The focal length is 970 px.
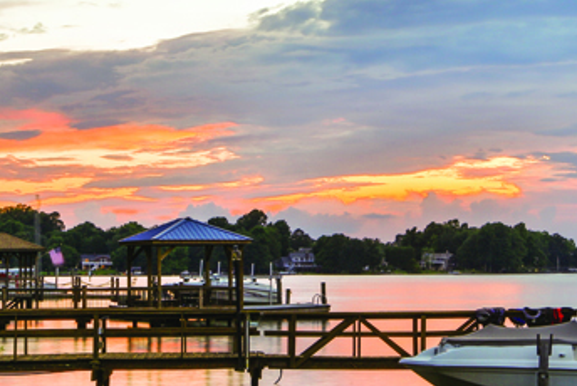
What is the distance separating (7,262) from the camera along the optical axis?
5221 cm

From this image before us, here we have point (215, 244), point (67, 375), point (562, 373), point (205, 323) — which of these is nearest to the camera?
point (562, 373)

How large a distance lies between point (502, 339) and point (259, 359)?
5.29 metres

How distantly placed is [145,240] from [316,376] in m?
11.5

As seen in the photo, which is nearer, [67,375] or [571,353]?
[571,353]

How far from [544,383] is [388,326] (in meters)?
38.4

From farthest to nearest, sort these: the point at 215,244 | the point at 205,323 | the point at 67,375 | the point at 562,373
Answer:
the point at 205,323
the point at 215,244
the point at 67,375
the point at 562,373

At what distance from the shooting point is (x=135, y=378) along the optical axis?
26.7 meters

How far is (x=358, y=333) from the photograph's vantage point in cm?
2128

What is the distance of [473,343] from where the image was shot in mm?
19514

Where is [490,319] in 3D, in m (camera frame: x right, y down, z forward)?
(4.42, 2.77, 20.89)

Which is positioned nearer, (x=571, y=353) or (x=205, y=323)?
(x=571, y=353)

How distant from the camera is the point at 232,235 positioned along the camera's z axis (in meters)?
37.0

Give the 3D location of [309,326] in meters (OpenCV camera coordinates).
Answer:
(1.17, 7.32, 53.21)

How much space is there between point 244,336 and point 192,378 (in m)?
5.98

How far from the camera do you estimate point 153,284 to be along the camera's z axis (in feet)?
134

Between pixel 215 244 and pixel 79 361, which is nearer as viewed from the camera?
pixel 79 361

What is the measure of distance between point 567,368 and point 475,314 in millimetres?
2657

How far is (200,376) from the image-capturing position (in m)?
27.0

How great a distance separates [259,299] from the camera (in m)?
59.5

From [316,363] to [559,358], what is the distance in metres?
5.08

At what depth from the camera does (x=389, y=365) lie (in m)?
20.6

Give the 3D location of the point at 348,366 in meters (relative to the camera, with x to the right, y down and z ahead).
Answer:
(1.27, 3.69, 20.53)
